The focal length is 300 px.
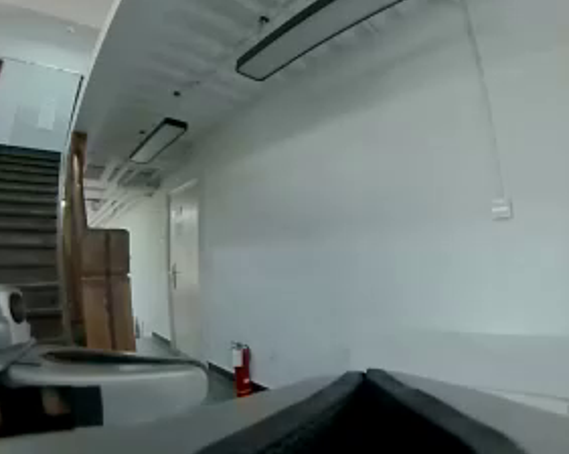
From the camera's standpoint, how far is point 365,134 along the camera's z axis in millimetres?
1580

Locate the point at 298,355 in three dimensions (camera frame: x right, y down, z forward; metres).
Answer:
(0.070, 0.853, 1.963)

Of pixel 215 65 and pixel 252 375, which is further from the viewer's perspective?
pixel 252 375

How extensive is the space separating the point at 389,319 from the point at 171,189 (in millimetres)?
3194

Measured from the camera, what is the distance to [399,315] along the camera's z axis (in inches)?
54.70

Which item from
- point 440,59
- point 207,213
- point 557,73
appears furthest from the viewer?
point 207,213

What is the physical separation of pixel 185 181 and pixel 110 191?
1.750 meters

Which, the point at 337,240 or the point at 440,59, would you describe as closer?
the point at 440,59

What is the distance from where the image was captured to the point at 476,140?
1.105 m

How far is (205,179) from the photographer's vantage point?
3.052m

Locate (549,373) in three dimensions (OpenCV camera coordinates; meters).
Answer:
(1.002, 0.609, 0.840)

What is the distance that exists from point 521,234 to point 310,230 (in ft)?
3.920

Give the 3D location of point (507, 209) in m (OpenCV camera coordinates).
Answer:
(0.887, -0.067, 1.008)

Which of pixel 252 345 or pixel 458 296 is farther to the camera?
pixel 252 345

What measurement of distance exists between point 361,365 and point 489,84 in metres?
1.576

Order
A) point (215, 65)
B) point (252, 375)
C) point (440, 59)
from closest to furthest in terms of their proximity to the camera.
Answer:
point (440, 59) → point (215, 65) → point (252, 375)

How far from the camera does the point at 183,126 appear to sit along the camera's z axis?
91.42 inches

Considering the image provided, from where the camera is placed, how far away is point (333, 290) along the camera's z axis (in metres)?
1.733

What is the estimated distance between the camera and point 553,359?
2.736 feet

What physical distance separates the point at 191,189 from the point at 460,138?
2.793 metres

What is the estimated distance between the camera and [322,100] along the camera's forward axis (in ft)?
6.047

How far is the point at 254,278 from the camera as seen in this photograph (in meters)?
2.356

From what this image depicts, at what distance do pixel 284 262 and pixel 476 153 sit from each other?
1.386 m
